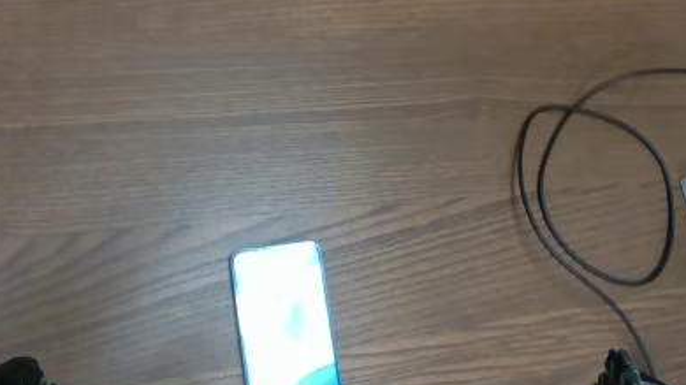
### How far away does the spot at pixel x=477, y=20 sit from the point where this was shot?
Approx. 623 mm.

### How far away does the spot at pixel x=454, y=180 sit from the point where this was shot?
Approx. 562 mm.

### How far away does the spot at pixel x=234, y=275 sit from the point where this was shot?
Approx. 466 mm.

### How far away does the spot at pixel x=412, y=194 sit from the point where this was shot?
Approx. 544 mm.

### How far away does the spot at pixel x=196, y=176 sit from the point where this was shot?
Approx. 482 mm.

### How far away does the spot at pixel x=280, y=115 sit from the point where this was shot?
Approx. 521 mm.

